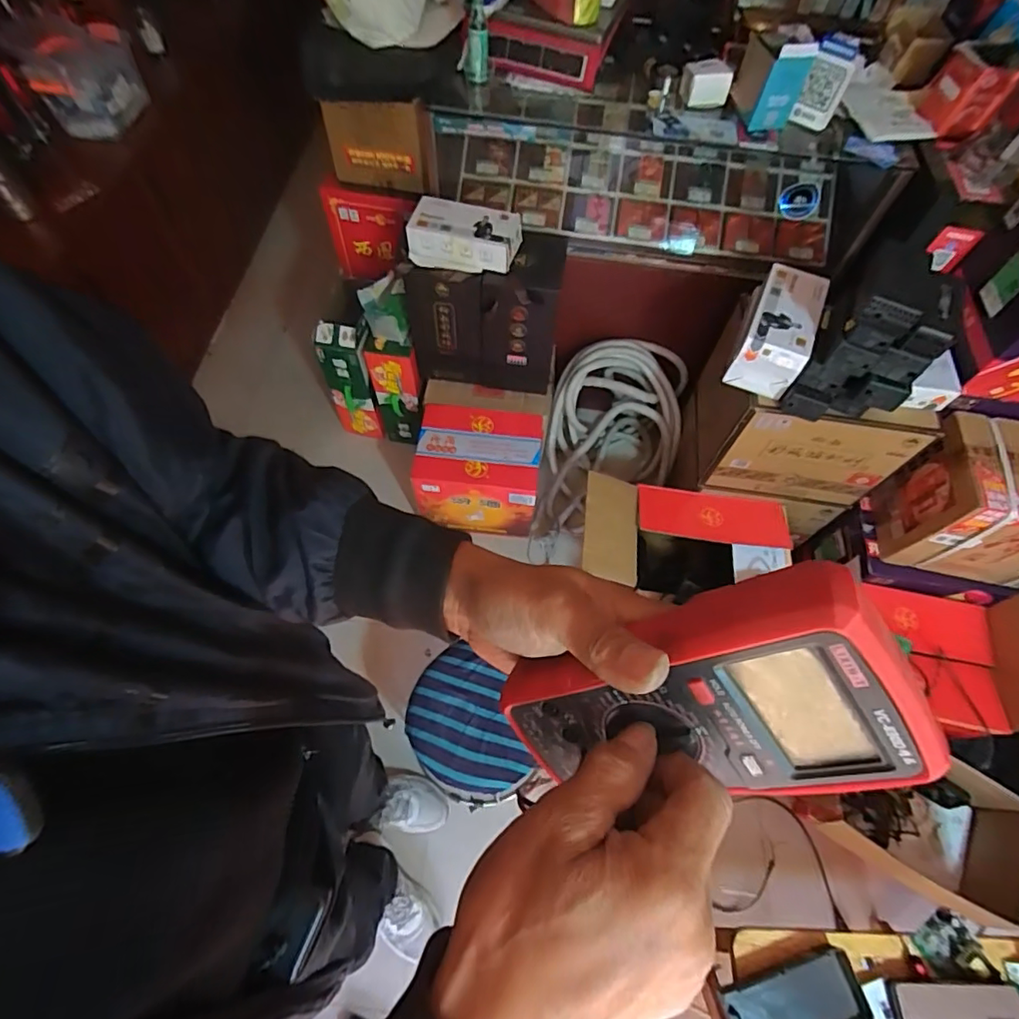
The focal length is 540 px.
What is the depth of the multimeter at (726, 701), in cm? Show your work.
Opposite edges: (543, 768), (907, 658)
Real size: about 18.2 cm
Size in the image = sqrt((907 - 543)^2 + (768 - 658)^2) = 380 px
Depth = focal length * real size / size in the image = 540 * 18.2 / 380 = 25.9 cm
